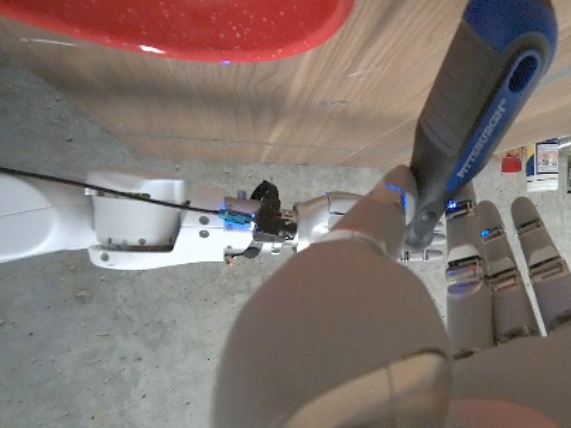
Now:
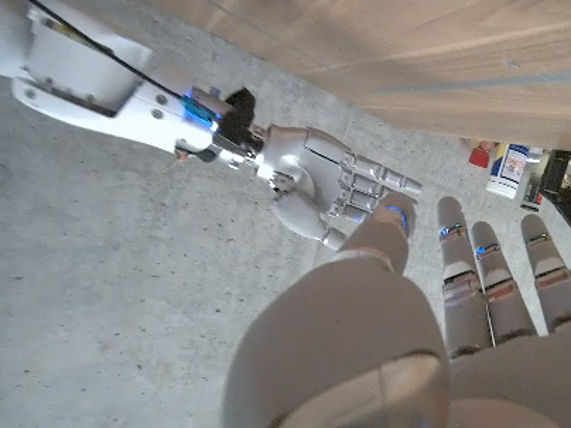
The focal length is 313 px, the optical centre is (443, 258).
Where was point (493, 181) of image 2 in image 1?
[532, 181]
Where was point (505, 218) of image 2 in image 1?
[556, 209]
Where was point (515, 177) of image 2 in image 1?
[552, 168]
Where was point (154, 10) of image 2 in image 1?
[224, 165]
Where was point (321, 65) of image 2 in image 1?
[352, 150]
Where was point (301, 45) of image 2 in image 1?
[333, 143]
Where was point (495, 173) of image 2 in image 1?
[531, 172]
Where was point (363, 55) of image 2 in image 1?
[383, 130]
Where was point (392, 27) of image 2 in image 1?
[399, 101]
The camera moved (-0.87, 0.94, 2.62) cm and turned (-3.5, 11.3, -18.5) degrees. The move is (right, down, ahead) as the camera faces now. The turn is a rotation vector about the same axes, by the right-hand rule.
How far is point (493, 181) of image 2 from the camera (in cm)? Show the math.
In image 1: (532, 181)
Lens distortion: small, but non-square pixels can throw off triangulation
Depth by eye ≈ 105.3 cm
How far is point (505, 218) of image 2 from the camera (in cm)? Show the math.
In image 1: (556, 209)
Lens distortion: small
With the camera's turn undone = (556, 209) rotated by (3.5, -11.3, 18.5) degrees = (504, 220)
Disparity in y = 220 − 218 = 2 px, too small to triangulate
Depth by eye ≈ 145.9 cm
